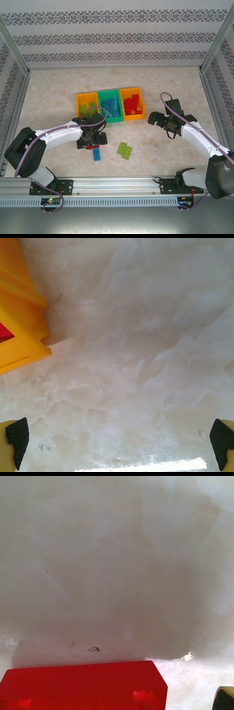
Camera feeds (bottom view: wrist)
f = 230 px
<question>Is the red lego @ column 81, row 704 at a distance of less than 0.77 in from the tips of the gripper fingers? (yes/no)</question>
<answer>yes</answer>
